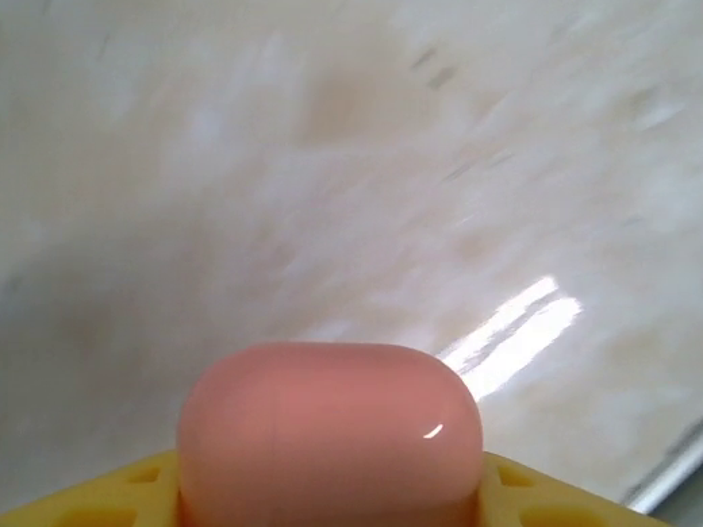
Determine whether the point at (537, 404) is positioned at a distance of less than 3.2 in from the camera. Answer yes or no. No.
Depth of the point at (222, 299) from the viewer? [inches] ~6.1 in.
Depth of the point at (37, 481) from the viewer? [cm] ~13.9 cm.
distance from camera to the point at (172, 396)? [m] ~0.149 m.
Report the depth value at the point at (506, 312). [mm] ~176 mm.
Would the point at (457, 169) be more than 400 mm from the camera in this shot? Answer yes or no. No.
